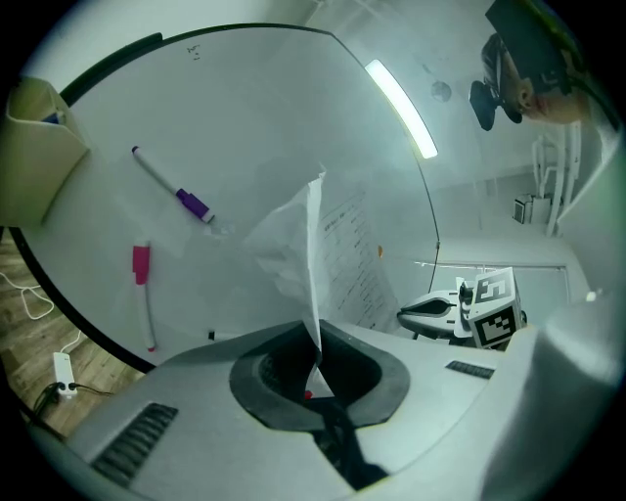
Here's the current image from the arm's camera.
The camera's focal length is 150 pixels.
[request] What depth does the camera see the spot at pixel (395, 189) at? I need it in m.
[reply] roughly 0.379 meters
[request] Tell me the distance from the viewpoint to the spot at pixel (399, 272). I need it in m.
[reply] roughly 0.408 meters
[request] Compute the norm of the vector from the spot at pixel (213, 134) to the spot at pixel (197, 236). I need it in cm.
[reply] roughly 12.1 centimeters
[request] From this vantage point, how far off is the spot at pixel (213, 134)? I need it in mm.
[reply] roughly 128 millimeters
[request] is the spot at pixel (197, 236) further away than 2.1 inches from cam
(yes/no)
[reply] yes
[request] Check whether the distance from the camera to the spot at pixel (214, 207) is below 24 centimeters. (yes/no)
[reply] yes
